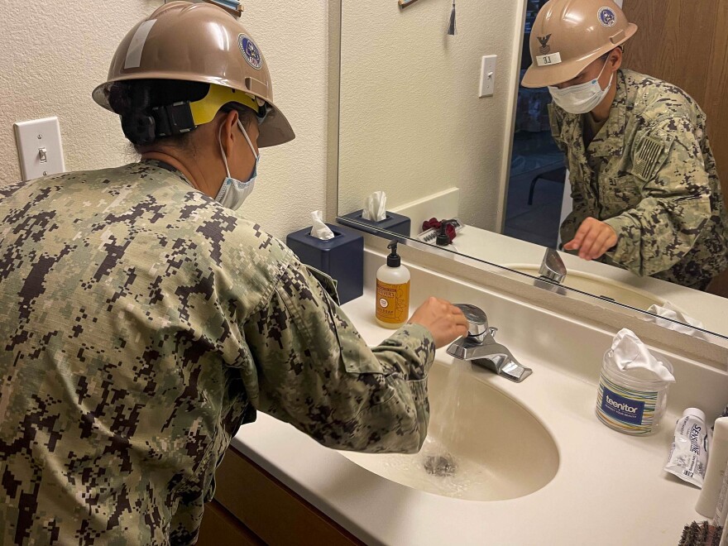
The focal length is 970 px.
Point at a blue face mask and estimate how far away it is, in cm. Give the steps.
Pixel: (233, 184)
Edges: (232, 209), (239, 120)
Size in pixels = √((239 − 232)² + (209 − 120)²) = 89 px
Physical size ≈ 12.5 cm
Distance from the camera = focal length × physical size ÷ size in pixels = 970 × 12.5 ÷ 89 = 136.2 cm
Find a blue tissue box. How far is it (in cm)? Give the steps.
Pixel: (333, 257)
Edges: (299, 230), (363, 281)
Size in pixels = √((363 − 299)² + (281 − 230)²) = 82 px
Physical size ≈ 16.2 cm
Distance from the camera = focal length × physical size ÷ size in pixels = 970 × 16.2 ÷ 82 = 191.6 cm
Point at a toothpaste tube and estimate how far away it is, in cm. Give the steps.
Pixel: (690, 447)
Edges: (687, 481), (693, 408)
Size in pixels = √((693 − 687)² + (481 − 408)²) = 73 px
Physical size ≈ 11.2 cm
Distance from the camera = focal length × physical size ÷ size in pixels = 970 × 11.2 ÷ 73 = 148.8 cm
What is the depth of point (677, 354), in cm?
158.5
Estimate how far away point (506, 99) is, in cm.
176.4
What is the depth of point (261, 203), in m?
1.870
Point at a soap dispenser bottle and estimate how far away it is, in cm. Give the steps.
Pixel: (392, 291)
Edges: (391, 328), (394, 240)
Size in pixels = √((394 − 391)² + (328 − 240)²) = 88 px
Physical size ≈ 16.5 cm
Distance from the camera = focal length × physical size ÷ size in pixels = 970 × 16.5 ÷ 88 = 181.9 cm
